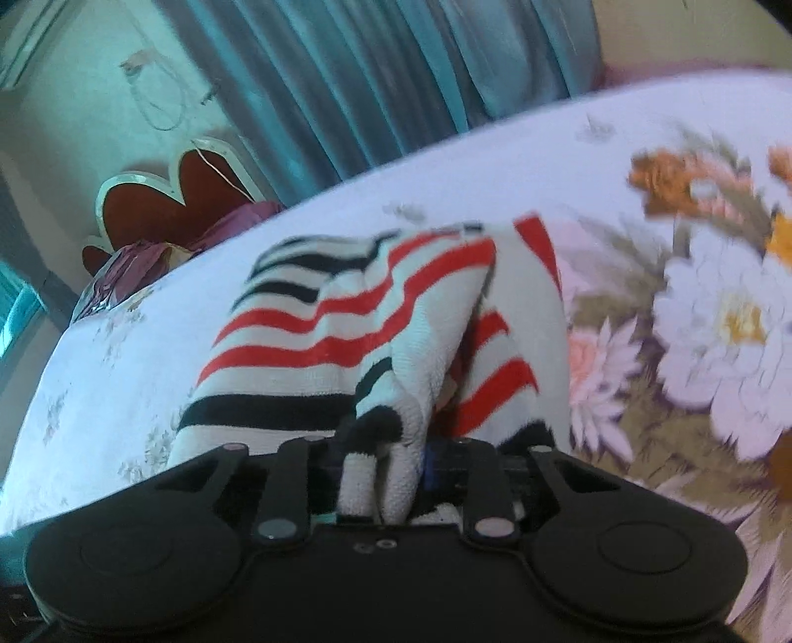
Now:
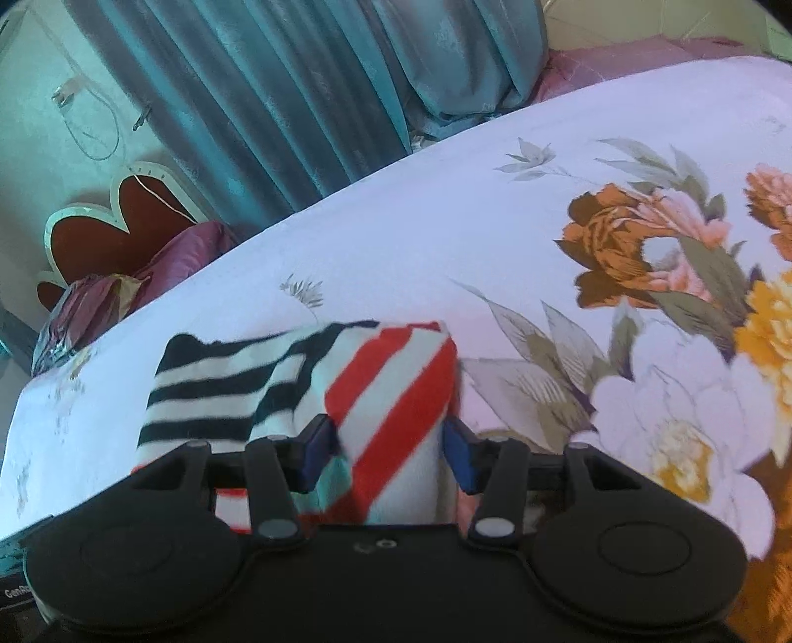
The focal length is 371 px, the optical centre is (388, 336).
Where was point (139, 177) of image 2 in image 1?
[201, 151]
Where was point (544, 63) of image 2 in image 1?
[598, 76]
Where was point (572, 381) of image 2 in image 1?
[649, 261]
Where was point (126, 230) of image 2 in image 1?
[182, 202]
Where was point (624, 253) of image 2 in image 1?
[676, 188]
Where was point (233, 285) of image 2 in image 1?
[328, 215]
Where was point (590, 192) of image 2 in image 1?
[647, 151]
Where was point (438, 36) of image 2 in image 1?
[501, 42]
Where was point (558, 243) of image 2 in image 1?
[627, 180]
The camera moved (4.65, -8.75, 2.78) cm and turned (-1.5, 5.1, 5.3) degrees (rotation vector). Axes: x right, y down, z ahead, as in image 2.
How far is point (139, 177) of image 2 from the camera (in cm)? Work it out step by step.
Same point in image 1: (201, 151)
Lens distortion: too large to triangulate
Depth by eye ≈ 119.8 cm
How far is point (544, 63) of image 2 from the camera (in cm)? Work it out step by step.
Same point in image 1: (598, 76)
Lens distortion: too large to triangulate
Depth by eye ≈ 91.7 cm
